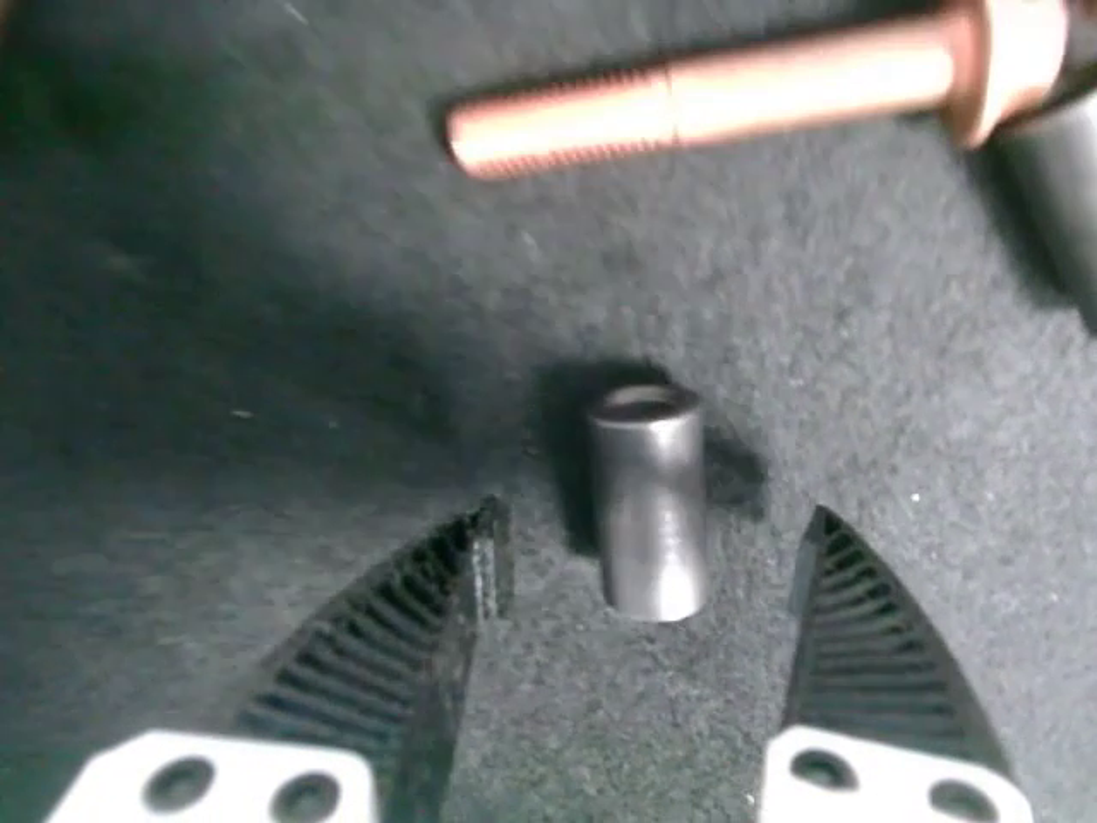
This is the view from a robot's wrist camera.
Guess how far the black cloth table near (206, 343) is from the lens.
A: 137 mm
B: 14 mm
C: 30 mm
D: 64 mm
A
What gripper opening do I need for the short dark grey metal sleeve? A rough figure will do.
18 mm.
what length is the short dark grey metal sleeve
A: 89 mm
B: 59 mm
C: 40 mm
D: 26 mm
C
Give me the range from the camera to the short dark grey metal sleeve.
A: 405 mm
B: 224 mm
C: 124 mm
C
